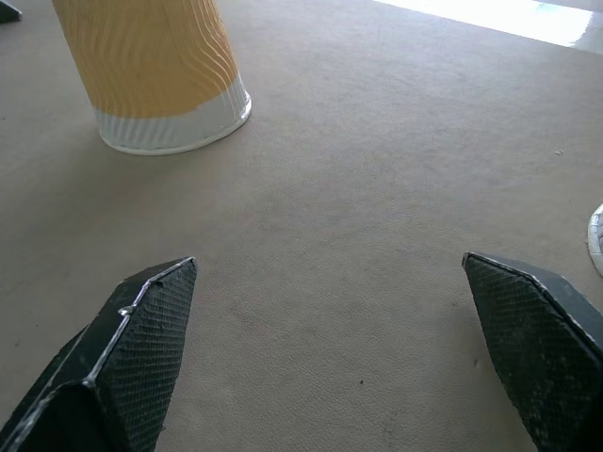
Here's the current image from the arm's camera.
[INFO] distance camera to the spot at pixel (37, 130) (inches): 7.3
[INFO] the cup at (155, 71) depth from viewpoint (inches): 5.8
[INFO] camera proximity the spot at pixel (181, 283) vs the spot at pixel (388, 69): spot at pixel (181, 283)
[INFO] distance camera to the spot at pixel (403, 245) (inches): 4.8
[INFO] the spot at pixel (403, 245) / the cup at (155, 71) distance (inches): 4.6
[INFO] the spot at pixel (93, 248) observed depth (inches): 5.0
